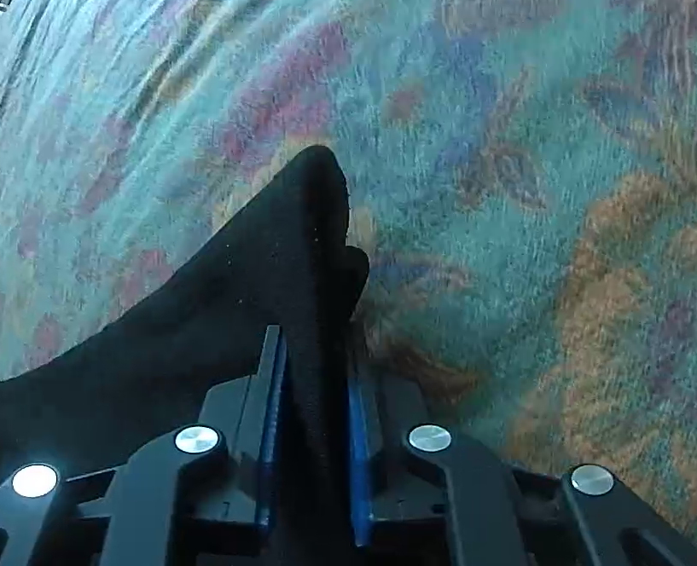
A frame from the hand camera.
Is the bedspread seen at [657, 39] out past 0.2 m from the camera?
Nope
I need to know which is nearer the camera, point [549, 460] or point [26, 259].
Point [549, 460]
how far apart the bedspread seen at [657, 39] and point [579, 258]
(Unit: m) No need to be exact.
Around 0.06 m
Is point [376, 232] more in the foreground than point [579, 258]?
Nope
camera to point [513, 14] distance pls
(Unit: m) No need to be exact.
Around 0.13 m
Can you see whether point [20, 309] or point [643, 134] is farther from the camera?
Point [20, 309]
